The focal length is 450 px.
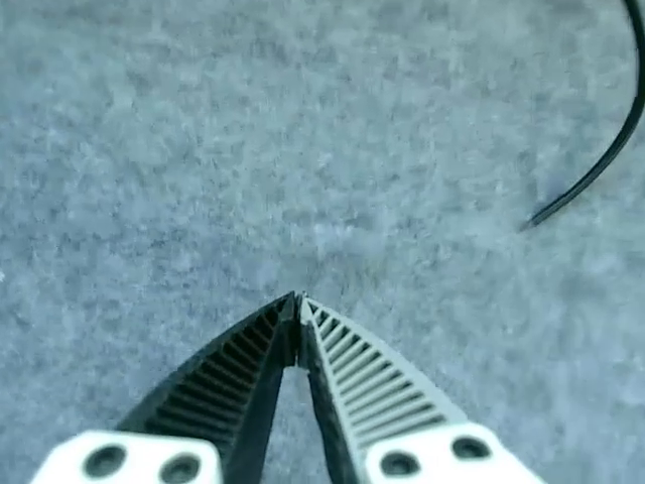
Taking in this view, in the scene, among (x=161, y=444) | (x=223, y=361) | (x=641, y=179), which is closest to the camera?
(x=161, y=444)

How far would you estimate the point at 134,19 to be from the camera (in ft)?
0.576

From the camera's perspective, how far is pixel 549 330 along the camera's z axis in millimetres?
151

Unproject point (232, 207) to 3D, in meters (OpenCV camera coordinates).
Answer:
(-0.031, -0.012, 0.158)

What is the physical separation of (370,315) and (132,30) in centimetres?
13.9

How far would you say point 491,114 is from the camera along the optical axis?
17.0cm

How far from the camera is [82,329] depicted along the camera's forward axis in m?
0.146

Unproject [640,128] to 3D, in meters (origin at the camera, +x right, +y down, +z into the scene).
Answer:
(0.119, -0.043, 0.171)

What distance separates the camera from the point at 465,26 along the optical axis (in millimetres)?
180

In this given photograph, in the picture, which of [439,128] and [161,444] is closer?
[161,444]

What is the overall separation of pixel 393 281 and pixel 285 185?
50mm

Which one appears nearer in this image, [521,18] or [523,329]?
[523,329]

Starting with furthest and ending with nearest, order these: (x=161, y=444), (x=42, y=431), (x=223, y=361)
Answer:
(x=42, y=431) > (x=223, y=361) > (x=161, y=444)

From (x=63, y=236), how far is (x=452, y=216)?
132 mm

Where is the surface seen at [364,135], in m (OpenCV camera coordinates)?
(0.015, -0.039, 0.166)

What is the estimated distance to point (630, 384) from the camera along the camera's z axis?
14.8 cm

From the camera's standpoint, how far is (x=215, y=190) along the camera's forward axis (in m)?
0.159

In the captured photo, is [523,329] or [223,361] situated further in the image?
[523,329]

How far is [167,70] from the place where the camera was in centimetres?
17.0

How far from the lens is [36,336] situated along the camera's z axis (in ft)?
0.476

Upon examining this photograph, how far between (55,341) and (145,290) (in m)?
0.031

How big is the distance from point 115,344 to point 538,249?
0.473 ft

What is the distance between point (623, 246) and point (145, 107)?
0.177 metres
